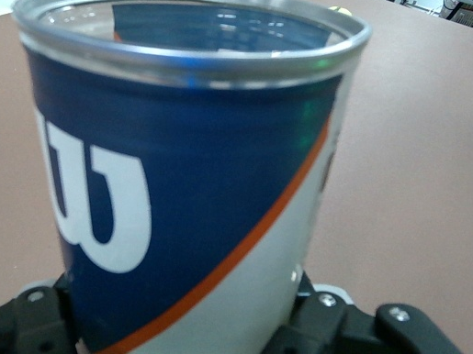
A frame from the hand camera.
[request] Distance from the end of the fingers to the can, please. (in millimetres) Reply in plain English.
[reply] From the fingertips, the distance to the can comes to 122 millimeters.
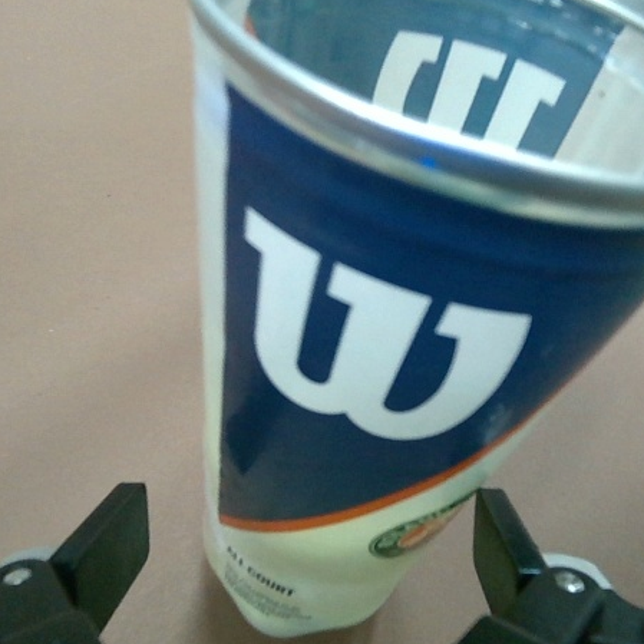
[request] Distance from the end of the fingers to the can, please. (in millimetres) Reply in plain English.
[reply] From the fingertips, the distance to the can comes to 130 millimeters.
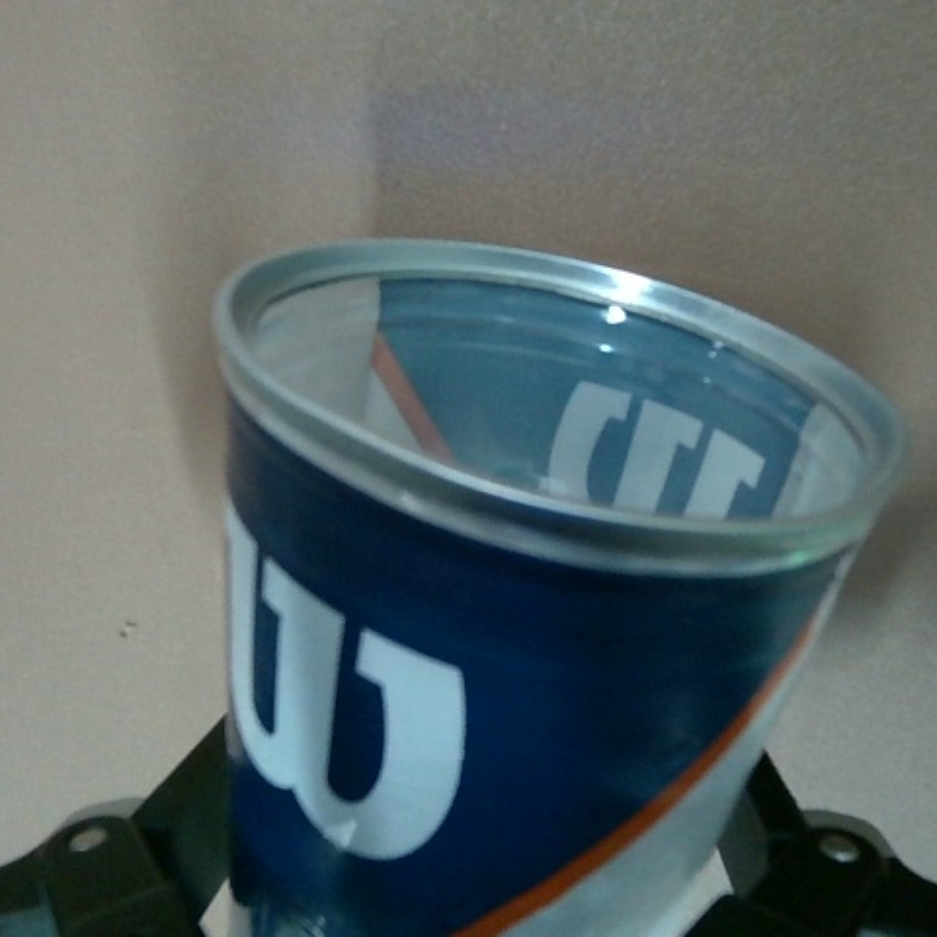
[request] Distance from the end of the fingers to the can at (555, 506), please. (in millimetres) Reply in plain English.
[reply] From the fingertips, the distance to the can comes to 103 millimeters.
